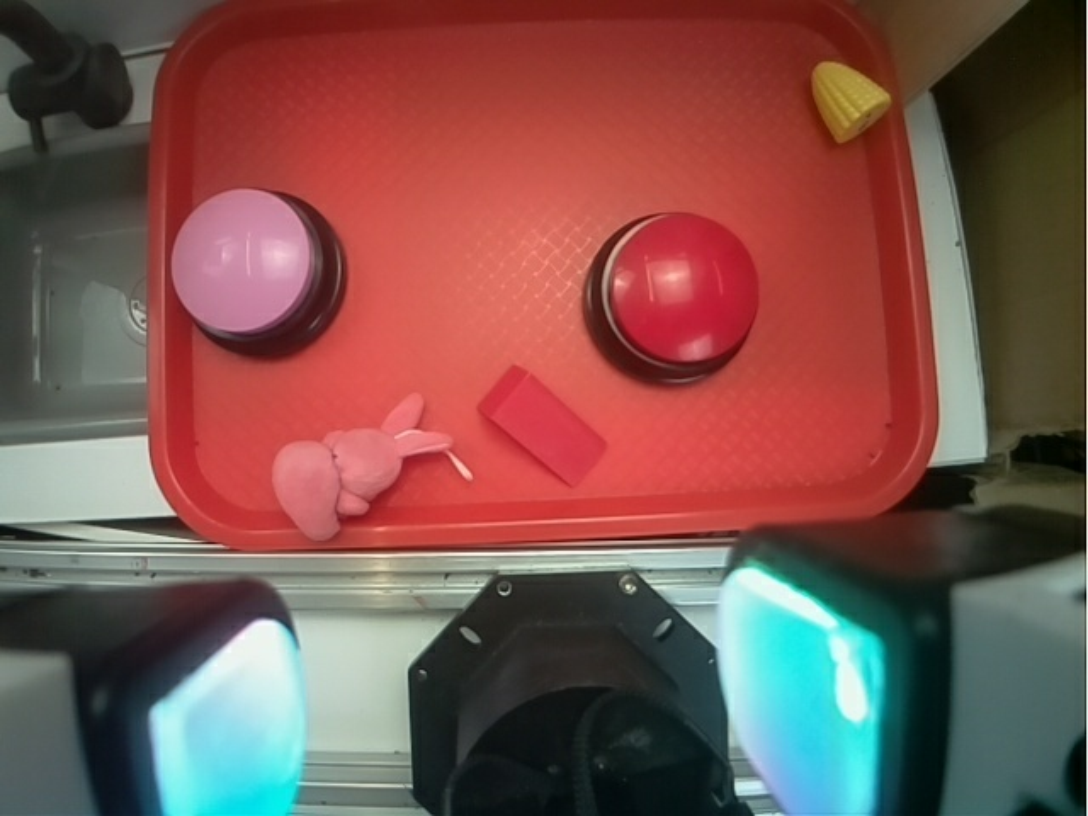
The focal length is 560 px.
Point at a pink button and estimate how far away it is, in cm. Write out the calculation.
Position in the image: (243, 272)
Opposite edges: (243, 189), (243, 334)
Span in the image = 334 - 189 = 145 px
Physical span ≈ 7.3 cm
Distance = focal length × physical span / span in the image = 560 × 7.3 / 145 = 28.2 cm
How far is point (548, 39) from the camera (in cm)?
31.2
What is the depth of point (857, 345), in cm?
30.7
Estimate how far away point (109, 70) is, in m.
0.30
